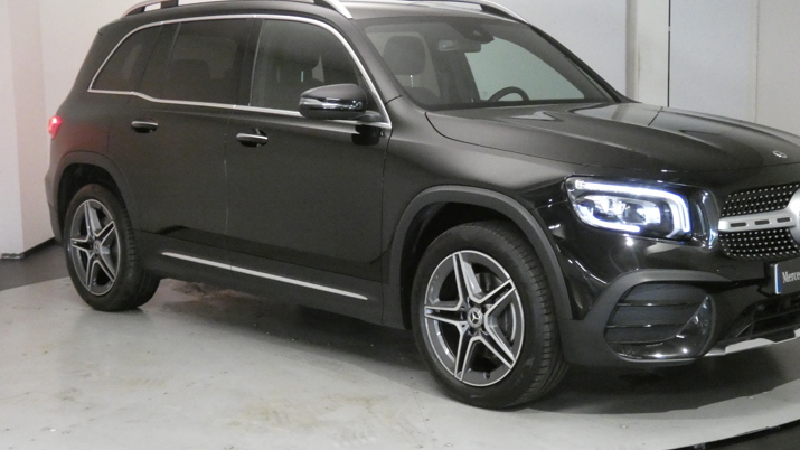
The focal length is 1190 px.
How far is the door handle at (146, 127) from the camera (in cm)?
604.2
